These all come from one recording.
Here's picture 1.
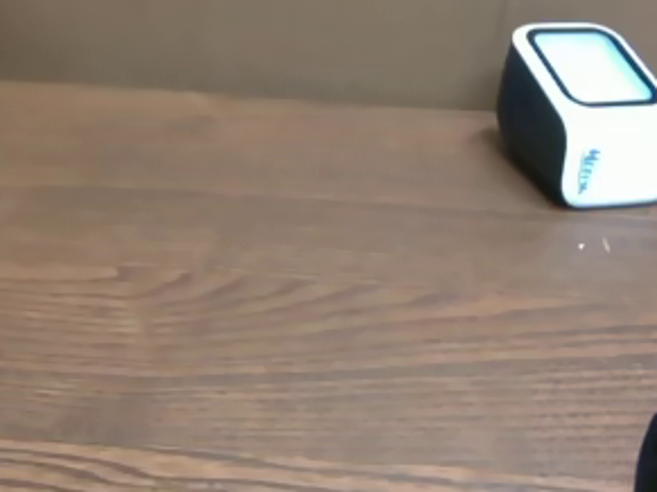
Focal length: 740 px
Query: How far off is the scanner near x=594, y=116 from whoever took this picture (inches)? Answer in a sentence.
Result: Seen from the camera, the scanner near x=594, y=116 lies at a depth of 18.9 in.
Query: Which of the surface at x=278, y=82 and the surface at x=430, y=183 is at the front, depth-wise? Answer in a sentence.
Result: Between the surface at x=278, y=82 and the surface at x=430, y=183, the one more in the foreground is the surface at x=430, y=183.
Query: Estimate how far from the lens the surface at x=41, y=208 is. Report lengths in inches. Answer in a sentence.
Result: The surface at x=41, y=208 is at a depth of 17.4 in.
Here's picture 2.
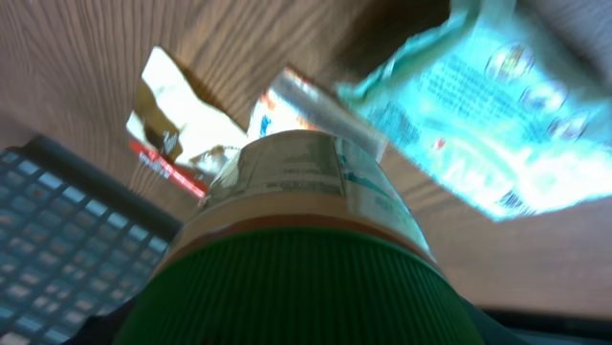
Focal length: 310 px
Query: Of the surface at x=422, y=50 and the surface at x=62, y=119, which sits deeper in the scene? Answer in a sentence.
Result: Between the surface at x=422, y=50 and the surface at x=62, y=119, the object deeper in the scene is the surface at x=62, y=119.
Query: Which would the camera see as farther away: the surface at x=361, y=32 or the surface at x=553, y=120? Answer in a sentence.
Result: Seen from the camera, of the surface at x=361, y=32 and the surface at x=553, y=120 the further one is the surface at x=361, y=32.
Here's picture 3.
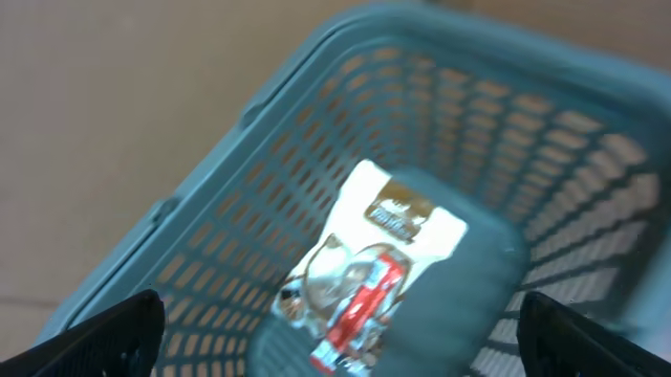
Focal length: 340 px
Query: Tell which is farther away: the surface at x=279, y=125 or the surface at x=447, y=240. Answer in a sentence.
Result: Of the surface at x=279, y=125 and the surface at x=447, y=240, the more distant from the viewpoint is the surface at x=447, y=240.
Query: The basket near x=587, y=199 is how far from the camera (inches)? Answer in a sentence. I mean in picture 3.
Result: In camera coordinates, the basket near x=587, y=199 has a depth of 11.1 in.
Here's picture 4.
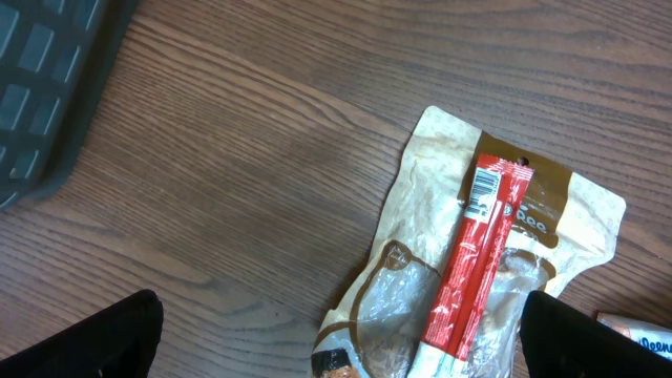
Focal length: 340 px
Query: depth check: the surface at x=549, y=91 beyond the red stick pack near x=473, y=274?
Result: yes
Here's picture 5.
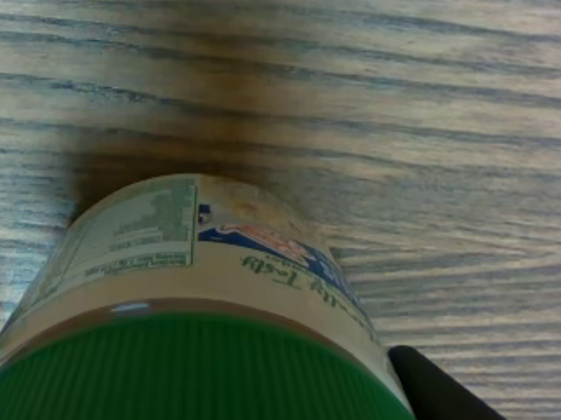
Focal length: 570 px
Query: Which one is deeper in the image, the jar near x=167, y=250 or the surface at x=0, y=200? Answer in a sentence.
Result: Between the jar near x=167, y=250 and the surface at x=0, y=200, the one that lies farther from the camera is the surface at x=0, y=200.
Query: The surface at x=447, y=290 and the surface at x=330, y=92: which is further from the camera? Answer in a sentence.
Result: Between the surface at x=447, y=290 and the surface at x=330, y=92, the more distant from the lens is the surface at x=447, y=290.
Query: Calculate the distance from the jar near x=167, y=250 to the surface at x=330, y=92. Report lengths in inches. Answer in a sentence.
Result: From the jar near x=167, y=250 to the surface at x=330, y=92 it is 2.3 in.
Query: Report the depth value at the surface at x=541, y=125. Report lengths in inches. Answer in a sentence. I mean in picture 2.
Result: The distance from the camera to the surface at x=541, y=125 is 4.6 in.
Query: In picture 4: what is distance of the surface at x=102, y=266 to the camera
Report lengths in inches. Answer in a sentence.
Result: The camera is separated from the surface at x=102, y=266 by 10.6 in.
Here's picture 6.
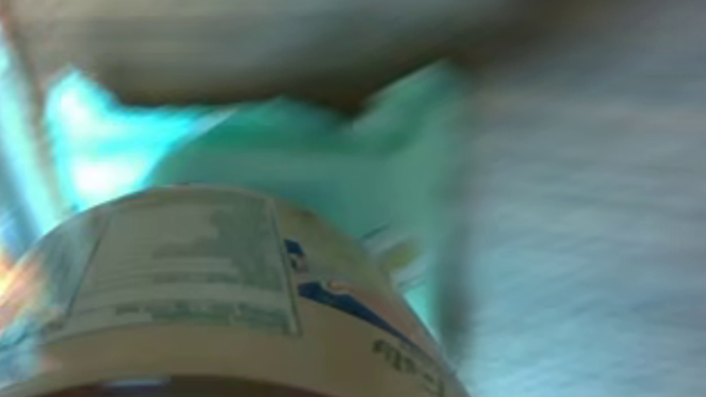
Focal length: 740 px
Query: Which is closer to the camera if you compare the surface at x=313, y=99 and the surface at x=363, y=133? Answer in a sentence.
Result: Between the surface at x=313, y=99 and the surface at x=363, y=133, the one more in the foreground is the surface at x=363, y=133.
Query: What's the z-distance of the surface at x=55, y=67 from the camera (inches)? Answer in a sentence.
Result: The range from the camera to the surface at x=55, y=67 is 6.3 in.
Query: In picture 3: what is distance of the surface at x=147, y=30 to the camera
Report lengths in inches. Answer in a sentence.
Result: Along the camera's viewing axis, the surface at x=147, y=30 is 11.3 in out.
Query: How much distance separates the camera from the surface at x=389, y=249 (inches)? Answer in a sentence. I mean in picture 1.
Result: The surface at x=389, y=249 lies at roughly 17.5 in from the camera.
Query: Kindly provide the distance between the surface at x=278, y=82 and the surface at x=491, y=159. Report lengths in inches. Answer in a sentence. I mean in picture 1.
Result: The estimated distance from the surface at x=491, y=159 to the surface at x=278, y=82 is 7.4 in.
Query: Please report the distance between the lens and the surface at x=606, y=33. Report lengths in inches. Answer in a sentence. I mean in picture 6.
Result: The depth at the surface at x=606, y=33 is 5.4 in.
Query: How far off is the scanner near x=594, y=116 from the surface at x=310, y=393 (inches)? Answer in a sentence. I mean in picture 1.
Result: The vector from the surface at x=310, y=393 to the scanner near x=594, y=116 has a length of 10.6 in.
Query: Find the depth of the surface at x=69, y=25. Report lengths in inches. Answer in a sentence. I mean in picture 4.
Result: The range from the camera to the surface at x=69, y=25 is 8.2 in.
